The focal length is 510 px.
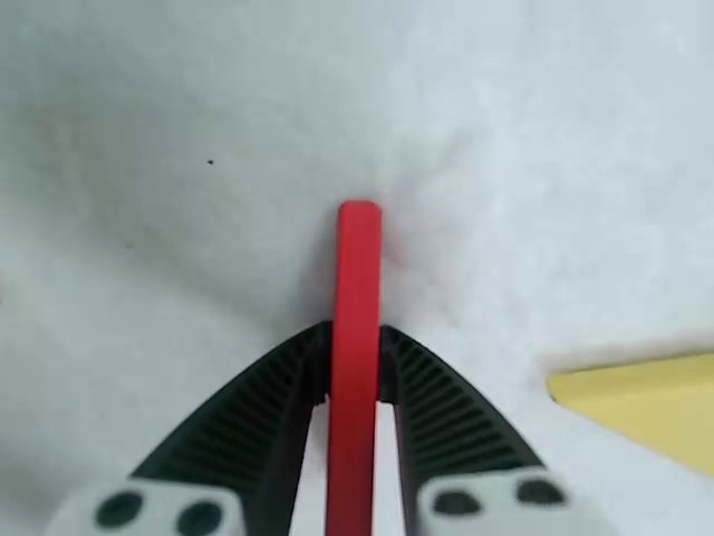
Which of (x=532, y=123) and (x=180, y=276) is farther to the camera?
(x=180, y=276)

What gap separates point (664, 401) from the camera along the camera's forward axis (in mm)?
119

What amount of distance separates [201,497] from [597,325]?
0.293 feet

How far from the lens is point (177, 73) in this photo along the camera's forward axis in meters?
0.093

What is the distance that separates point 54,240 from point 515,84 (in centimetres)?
10.5

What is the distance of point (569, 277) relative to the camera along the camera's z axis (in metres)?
0.108

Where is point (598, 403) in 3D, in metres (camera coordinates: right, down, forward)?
(0.059, 0.034, 0.122)

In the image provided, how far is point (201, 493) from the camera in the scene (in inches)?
3.01

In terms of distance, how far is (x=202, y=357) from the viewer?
0.135 metres

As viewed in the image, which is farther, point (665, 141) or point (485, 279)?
point (485, 279)

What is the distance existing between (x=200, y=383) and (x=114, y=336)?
0.026 meters

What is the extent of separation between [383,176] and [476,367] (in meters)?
0.057

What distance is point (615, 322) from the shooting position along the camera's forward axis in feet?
0.372

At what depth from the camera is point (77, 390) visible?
148 mm

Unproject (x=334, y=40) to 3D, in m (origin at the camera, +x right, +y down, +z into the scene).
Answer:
(-0.003, -0.038, 0.087)

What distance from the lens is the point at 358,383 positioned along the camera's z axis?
0.360 ft

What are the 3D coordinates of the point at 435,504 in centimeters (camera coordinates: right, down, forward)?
(1.2, 3.5, 7.4)

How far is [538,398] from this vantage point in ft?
0.425

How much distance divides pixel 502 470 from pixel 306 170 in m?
0.064

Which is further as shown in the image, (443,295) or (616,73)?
(443,295)
